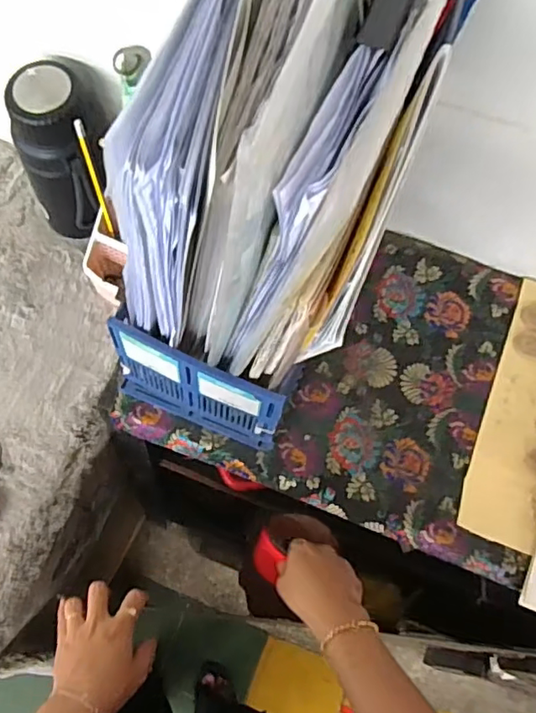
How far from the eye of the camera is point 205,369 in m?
0.478

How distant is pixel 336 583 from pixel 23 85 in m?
0.594

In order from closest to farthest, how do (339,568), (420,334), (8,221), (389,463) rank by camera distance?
(339,568) → (389,463) → (420,334) → (8,221)

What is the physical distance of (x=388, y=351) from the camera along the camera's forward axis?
0.646 metres

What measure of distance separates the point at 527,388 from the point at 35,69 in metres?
0.610

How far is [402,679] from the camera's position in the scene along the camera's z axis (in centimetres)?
43.8

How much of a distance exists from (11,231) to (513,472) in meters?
0.676

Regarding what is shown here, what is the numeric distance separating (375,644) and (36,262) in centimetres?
60.7

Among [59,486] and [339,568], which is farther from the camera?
[59,486]

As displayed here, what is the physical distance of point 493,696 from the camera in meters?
1.279

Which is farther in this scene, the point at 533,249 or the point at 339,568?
the point at 533,249

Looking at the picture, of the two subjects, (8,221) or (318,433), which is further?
(8,221)

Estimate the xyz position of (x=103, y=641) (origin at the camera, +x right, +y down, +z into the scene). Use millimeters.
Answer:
(-146, 256, 467)

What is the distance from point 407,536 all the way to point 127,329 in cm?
33.9

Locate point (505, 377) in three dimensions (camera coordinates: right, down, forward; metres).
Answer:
(0.245, 0.028, 0.646)

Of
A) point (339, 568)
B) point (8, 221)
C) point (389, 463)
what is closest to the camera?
point (339, 568)

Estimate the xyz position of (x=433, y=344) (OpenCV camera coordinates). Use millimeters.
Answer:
(175, -8, 656)

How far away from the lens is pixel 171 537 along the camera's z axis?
1.296 metres

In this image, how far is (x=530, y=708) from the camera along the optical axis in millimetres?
1255

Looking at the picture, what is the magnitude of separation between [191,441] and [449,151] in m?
0.377

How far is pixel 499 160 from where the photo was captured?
0.618 m

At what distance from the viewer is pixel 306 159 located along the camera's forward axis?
33.5 centimetres

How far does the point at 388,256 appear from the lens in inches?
27.25
